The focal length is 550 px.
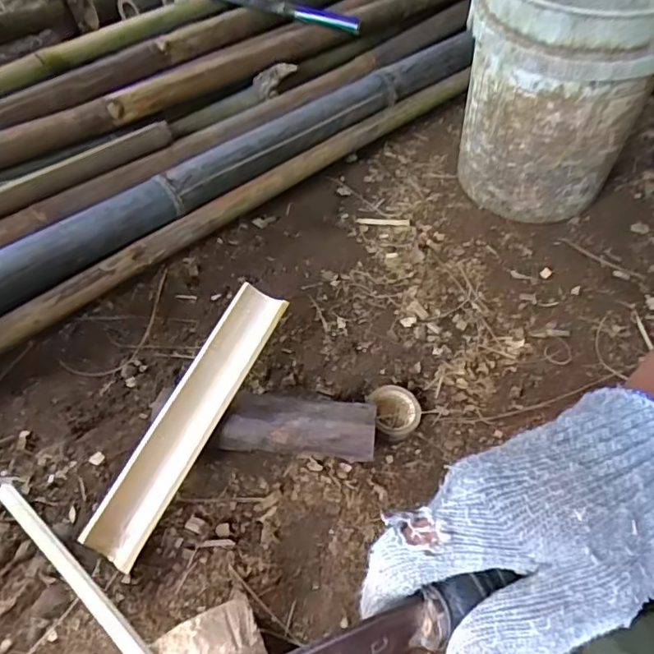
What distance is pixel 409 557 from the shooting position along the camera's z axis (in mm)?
213

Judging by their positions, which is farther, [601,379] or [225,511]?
[601,379]

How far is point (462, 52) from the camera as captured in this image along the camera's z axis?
1.13m

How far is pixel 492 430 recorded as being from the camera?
72.6 cm

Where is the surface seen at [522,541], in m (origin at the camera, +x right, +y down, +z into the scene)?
(0.073, 0.081, 0.205)

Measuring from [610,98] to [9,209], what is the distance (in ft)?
2.81

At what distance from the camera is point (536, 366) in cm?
79.0

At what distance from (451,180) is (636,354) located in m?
0.46

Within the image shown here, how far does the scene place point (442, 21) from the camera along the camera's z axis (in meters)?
1.15

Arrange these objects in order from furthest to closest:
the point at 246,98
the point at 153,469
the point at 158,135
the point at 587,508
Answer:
the point at 246,98 → the point at 158,135 → the point at 153,469 → the point at 587,508

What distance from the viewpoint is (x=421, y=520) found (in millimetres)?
224

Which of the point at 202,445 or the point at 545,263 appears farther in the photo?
the point at 545,263

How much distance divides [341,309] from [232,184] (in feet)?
0.93

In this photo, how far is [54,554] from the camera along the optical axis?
0.58 m

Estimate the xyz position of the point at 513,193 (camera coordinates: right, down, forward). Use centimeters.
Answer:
(32.2, -23.0, 93.9)

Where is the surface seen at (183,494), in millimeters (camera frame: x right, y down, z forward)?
(-172, 200, 655)

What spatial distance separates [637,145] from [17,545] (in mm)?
1257

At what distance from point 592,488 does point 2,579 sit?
0.62m

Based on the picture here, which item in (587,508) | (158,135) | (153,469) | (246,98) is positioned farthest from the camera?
(246,98)

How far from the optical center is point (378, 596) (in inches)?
8.49

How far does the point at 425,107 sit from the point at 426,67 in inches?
2.95

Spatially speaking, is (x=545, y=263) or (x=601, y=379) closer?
(x=601, y=379)

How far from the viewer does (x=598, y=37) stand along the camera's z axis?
695mm
